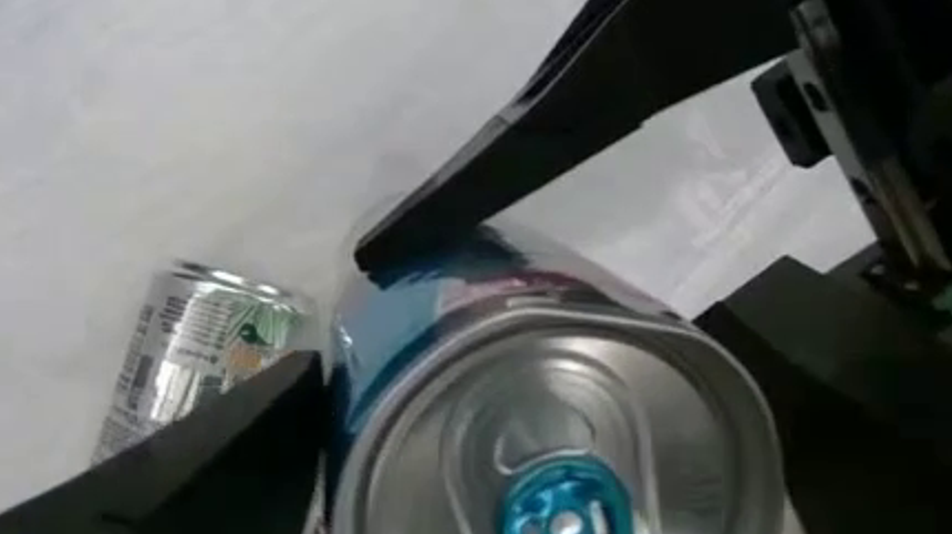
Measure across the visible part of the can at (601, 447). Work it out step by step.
Real size ≈ 5.7 cm
Edge pixels: (333, 447), (775, 447)
Size in pixels = 775 - 333 = 442 px
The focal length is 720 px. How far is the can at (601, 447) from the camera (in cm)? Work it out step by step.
Distance from the camera = focal length · real size / size in pixels = 720 · 5.7 / 442 = 9.3 cm
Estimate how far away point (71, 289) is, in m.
0.265
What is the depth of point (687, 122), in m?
0.325
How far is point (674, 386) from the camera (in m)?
0.093
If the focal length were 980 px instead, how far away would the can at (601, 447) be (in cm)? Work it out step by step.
Distance from the camera = focal length · real size / size in pixels = 980 · 5.7 / 442 = 12.6 cm
